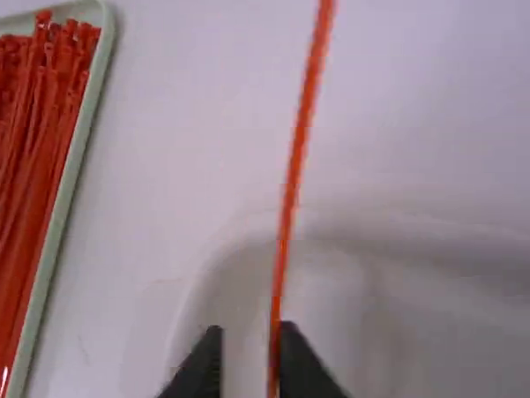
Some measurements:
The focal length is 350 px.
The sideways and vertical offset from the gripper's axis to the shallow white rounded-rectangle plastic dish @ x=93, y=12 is 0.127 m to the left and 0.099 m up.
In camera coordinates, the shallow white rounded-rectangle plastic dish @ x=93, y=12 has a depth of 0.276 m.
